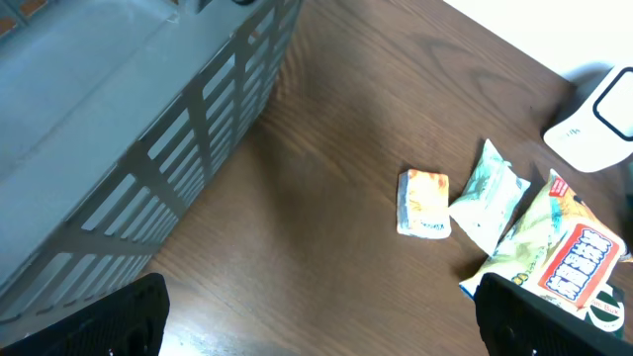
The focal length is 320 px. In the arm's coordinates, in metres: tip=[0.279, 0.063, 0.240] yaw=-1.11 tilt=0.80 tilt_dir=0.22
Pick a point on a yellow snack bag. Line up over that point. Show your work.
Yellow snack bag: at (559, 251)
Going straight down, the gripper lands at: (258, 286)
Offset right in the picture ≈ 0.315 m
Offset up in the picture ≈ 0.037 m
Picture right, in the arm's axes = (cos(yaw), sin(yaw)) = (cos(-1.11), sin(-1.11)) = (0.445, -0.896)
Picture up, in the arm's axes = (-sin(yaw), cos(yaw)) = (0.896, 0.445)
Move = offset right * picture right + offset up * picture up = 0.315 * (0.445, -0.896) + 0.037 * (0.896, 0.445) = (0.173, -0.266) m
Target = tip + move = (0.279, 0.063) + (0.173, -0.266) = (0.452, -0.203) m
Length of the move = sqrt(0.173^2 + (-0.266)^2) = 0.317 m
Already lined up (within 0.02 m)? 0.317 >= 0.02, so no
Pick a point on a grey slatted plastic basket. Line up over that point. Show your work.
Grey slatted plastic basket: at (106, 176)
Going straight down, the gripper lands at: (258, 286)
Offset right in the picture ≈ -0.058 m
Offset up in the picture ≈ 0.029 m
Picture right, in the arm's axes = (cos(yaw), sin(yaw)) = (cos(-1.11), sin(-1.11)) = (0.445, -0.896)
Picture up, in the arm's axes = (-sin(yaw), cos(yaw)) = (0.896, 0.445)
Move = offset right * picture right + offset up * picture up = -0.058 * (0.445, -0.896) + 0.029 * (0.896, 0.445) = (0.000, 0.065) m
Target = tip + move = (0.279, 0.063) + (0.000, 0.065) = (0.279, 0.128) m
Length of the move = sqrt(0.000^2 + 0.065^2) = 0.065 m
Already lined up (within 0.02 m)? 0.065 >= 0.02, so no
